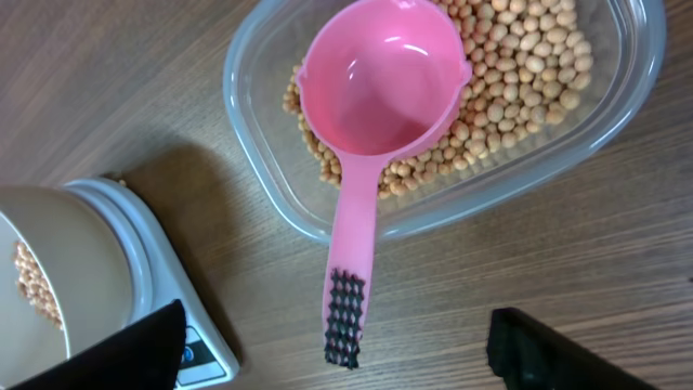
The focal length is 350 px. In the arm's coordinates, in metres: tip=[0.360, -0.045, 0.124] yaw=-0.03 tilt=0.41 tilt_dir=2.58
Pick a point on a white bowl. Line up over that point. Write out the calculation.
White bowl: pixel (47, 220)
Spot straight below the gripper: (394, 244)
Gap right in the image ≈ -0.228 m
Gap up in the image ≈ -0.013 m (measured in the arm's xy plane; from this camera angle, the point appears above the landing spot)
Image right, in the arm's axes = (cos(yaw), sin(yaw)) = (cos(-0.03), sin(-0.03)) = (1.000, -0.030)
Image up, in the arm's axes = (-sin(yaw), cos(yaw)) = (0.030, 1.000)
Move = gap right × image right + gap up × image up = -0.228 × (1.000, -0.030) + (-0.013) × (0.030, 1.000) = (-0.228, -0.006) m
Target = tip + move = (0.360, -0.045) + (-0.228, -0.006) = (0.132, -0.051) m
Length of the move = √((-0.228)² + (-0.006)²) = 0.228 m
Lined up before the move (within 0.02 m)? 0.228 ≥ 0.02, so no
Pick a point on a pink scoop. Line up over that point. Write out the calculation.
Pink scoop: pixel (386, 72)
Spot straight below the gripper: (394, 244)
Gap right in the image ≈ -0.015 m
Gap up in the image ≈ 0.076 m
Image right, in the arm's axes = (cos(yaw), sin(yaw)) = (cos(-0.03), sin(-0.03)) = (1.000, -0.030)
Image up, in the arm's axes = (-sin(yaw), cos(yaw)) = (0.030, 1.000)
Move = gap right × image right + gap up × image up = -0.015 × (1.000, -0.030) + 0.076 × (0.030, 1.000) = (-0.013, 0.076) m
Target = tip + move = (0.360, -0.045) + (-0.013, 0.076) = (0.347, 0.031) m
Length of the move = √((-0.013)² + 0.076²) = 0.077 m
Lined up before the move (within 0.02 m)? 0.077 ≥ 0.02, so no
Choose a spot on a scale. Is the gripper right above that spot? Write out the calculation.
Scale: pixel (162, 285)
Spot straight below the gripper: (394, 244)
Gap right in the image ≈ -0.205 m
Gap up in the image ≈ -0.084 m
Image right, in the arm's axes = (cos(yaw), sin(yaw)) = (cos(-0.03), sin(-0.03)) = (1.000, -0.030)
Image up, in the arm's axes = (-sin(yaw), cos(yaw)) = (0.030, 1.000)
Move = gap right × image right + gap up × image up = -0.205 × (1.000, -0.030) + (-0.084) × (0.030, 1.000) = (-0.208, -0.078) m
Target = tip + move = (0.360, -0.045) + (-0.208, -0.078) = (0.152, -0.123) m
Length of the move = √((-0.208)² + (-0.078)²) = 0.222 m
Lined up (within 0.02 m)? 0.222 ≥ 0.02, so no
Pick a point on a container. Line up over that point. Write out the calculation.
Container: pixel (622, 25)
Spot straight below the gripper: (394, 244)
Gap right in the image ≈ 0.071 m
Gap up in the image ≈ 0.083 m
Image right, in the arm's axes = (cos(yaw), sin(yaw)) = (cos(-0.03), sin(-0.03)) = (1.000, -0.030)
Image up, in the arm's axes = (-sin(yaw), cos(yaw)) = (0.030, 1.000)
Move = gap right × image right + gap up × image up = 0.071 × (1.000, -0.030) + 0.083 × (0.030, 1.000) = (0.073, 0.081) m
Target = tip + move = (0.360, -0.045) + (0.073, 0.081) = (0.433, 0.036) m
Length of the move = √(0.073² + 0.081²) = 0.109 m
Lined up before the move (within 0.02 m)? 0.109 ≥ 0.02, so no
